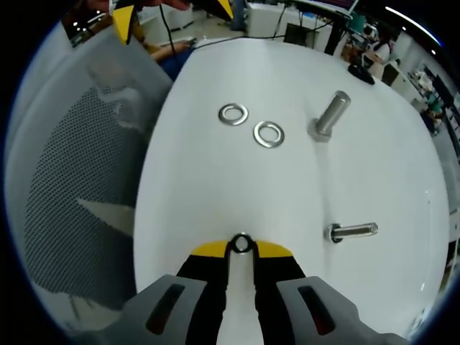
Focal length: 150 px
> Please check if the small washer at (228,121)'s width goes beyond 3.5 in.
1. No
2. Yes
1. No
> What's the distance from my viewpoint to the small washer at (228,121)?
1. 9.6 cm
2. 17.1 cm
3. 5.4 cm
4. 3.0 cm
2. 17.1 cm
